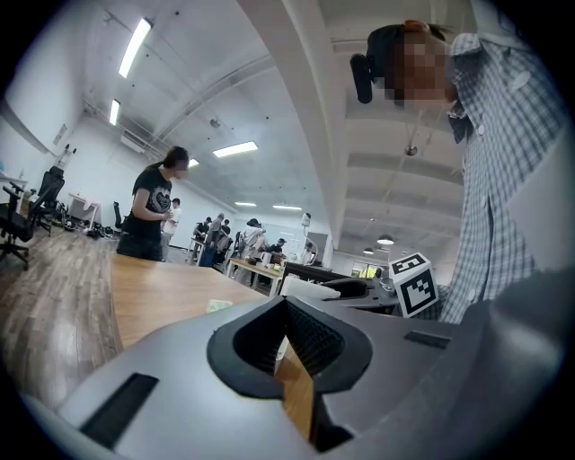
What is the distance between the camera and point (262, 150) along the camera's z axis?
3.42 metres

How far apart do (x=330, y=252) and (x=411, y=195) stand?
144.25 inches

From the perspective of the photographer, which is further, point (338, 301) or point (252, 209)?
point (252, 209)

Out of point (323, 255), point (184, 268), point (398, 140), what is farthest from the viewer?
point (323, 255)

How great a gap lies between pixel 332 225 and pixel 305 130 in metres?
2.79

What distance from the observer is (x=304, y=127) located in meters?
1.02

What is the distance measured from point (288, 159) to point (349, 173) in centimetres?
173.0

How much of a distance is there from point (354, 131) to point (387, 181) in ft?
6.09

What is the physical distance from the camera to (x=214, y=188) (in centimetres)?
576.5

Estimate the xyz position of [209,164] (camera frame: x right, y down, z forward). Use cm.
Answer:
(-304.3, -257.8, 463.2)

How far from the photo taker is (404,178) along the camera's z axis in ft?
9.06

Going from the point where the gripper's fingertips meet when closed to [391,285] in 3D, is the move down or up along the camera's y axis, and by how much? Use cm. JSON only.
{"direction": "down", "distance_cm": 3.3}

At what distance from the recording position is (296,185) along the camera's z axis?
4835mm

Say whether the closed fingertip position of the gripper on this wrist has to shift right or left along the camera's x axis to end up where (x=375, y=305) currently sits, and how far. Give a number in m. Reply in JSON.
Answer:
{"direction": "right", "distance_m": 0.122}

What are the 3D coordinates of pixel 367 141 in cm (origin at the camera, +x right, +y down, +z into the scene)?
(169.1, -185.8, 229.6)

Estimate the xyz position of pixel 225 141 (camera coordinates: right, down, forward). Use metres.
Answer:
(-1.739, -2.531, 3.277)

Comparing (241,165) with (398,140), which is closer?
(398,140)

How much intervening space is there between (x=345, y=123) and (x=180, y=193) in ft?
19.40

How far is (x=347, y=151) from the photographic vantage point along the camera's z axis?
2.77m

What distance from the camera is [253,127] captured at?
2662mm

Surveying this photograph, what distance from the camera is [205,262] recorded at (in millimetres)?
3459

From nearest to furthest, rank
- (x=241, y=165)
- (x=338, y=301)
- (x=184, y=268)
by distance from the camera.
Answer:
(x=338, y=301) → (x=184, y=268) → (x=241, y=165)

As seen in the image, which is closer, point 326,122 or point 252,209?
point 326,122

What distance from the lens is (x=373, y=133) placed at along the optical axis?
2061 mm

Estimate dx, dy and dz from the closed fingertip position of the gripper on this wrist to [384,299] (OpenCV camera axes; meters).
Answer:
(0.138, 0.050, 0.053)

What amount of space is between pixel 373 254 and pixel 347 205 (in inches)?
108.40

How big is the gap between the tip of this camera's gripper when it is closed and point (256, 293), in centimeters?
89.8
